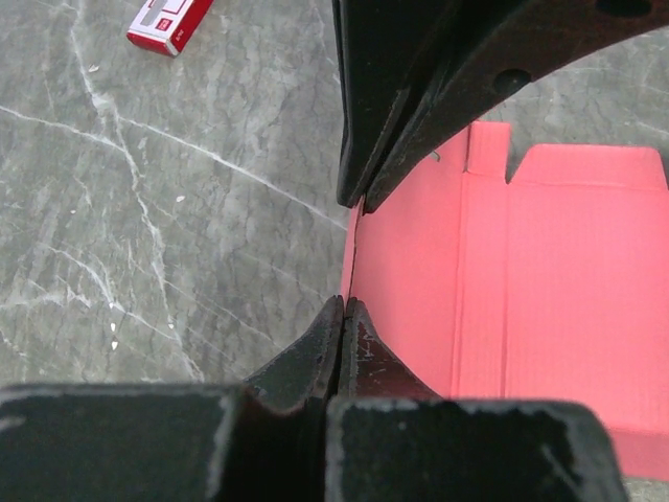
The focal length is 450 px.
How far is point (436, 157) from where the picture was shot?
0.227m

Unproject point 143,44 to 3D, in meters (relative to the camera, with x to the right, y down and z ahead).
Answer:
(-0.135, -0.147, 0.330)

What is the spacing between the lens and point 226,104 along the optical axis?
303mm

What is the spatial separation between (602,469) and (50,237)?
0.338m

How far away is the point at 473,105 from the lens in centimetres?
10.5

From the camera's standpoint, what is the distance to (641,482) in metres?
0.183

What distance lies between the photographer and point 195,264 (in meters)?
0.270

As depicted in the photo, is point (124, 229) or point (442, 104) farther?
point (124, 229)

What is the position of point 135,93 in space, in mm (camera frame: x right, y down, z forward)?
(-138, -110, 325)

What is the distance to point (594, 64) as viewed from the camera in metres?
0.252

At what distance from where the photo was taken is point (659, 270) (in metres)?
0.202

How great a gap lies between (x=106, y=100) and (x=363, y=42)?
295mm

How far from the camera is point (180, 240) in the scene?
0.278 m

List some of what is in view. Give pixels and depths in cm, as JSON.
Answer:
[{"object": "tiny red-and-white carton", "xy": [168, 21], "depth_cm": 32.0}]

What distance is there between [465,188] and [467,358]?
3.44 inches

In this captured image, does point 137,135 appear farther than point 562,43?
Yes

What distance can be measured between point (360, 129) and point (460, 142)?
13.2 centimetres

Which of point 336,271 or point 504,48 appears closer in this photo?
point 504,48
